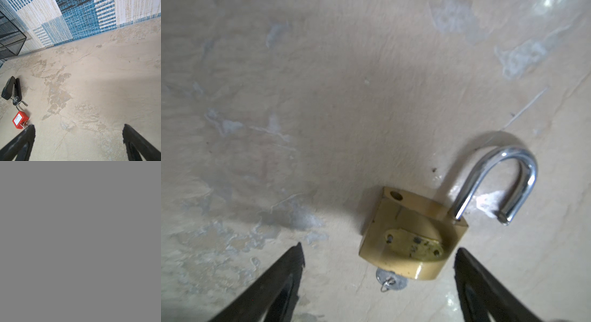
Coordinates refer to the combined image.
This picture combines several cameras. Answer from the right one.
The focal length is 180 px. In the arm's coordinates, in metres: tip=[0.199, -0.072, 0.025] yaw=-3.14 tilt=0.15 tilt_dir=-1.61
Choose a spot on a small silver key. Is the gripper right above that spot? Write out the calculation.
Small silver key: pixel (391, 280)
Spot straight below the gripper: (376, 260)
Offset right in the image: about 0.010 m
Offset up in the image: about -0.036 m
Image right, in the arm's axes = (cos(yaw), sin(yaw)) = (cos(-3.14), sin(-3.14)) = (-1.000, -0.002)
Image up, in the arm's axes = (-sin(yaw), cos(yaw)) = (0.002, -1.000)
Move = offset right * image right + offset up * image up = 0.010 * (-1.000, -0.002) + (-0.036) * (0.002, -1.000) = (-0.010, 0.036) m
Goal = tip + move = (0.199, -0.072) + (-0.010, 0.036) = (0.189, -0.036) m
Distance to move = sqrt((-0.010)^2 + 0.036^2) = 0.037 m
Lined up (within 0.02 m)? 0.037 >= 0.02, so no
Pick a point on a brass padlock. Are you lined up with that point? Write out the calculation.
Brass padlock: pixel (412, 237)
Spot straight below the gripper: (376, 260)
Offset right in the image: about 0.017 m
Offset up in the image: about 0.016 m
Image right, in the arm's axes = (cos(yaw), sin(yaw)) = (cos(-3.14), sin(-3.14)) = (-1.000, -0.002)
Image up, in the arm's axes = (-sin(yaw), cos(yaw)) = (0.002, -1.000)
Move = offset right * image right + offset up * image up = 0.017 * (-1.000, -0.002) + 0.016 * (0.002, -1.000) = (-0.017, -0.016) m
Goal = tip + move = (0.199, -0.072) + (-0.017, -0.016) = (0.182, -0.088) m
Distance to move = sqrt((-0.017)^2 + (-0.016)^2) = 0.023 m
Lined up (within 0.02 m)? 0.023 >= 0.02, so no
